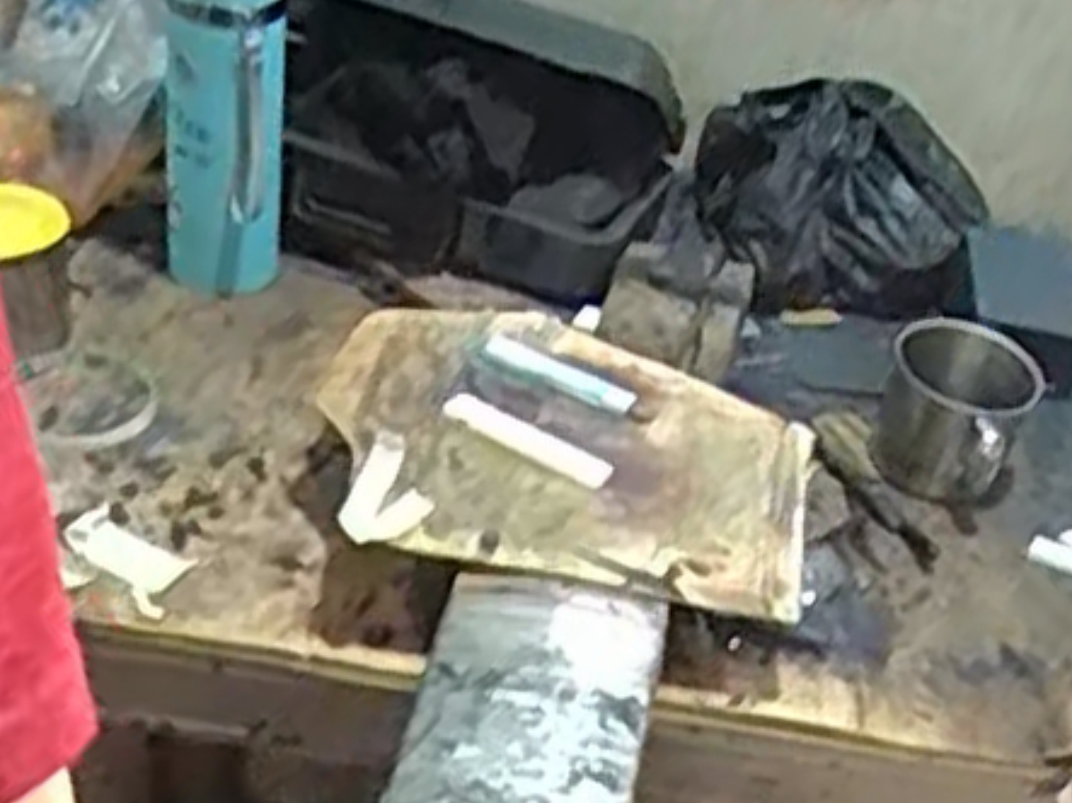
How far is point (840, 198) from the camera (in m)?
1.015
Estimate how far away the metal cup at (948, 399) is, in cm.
92.1
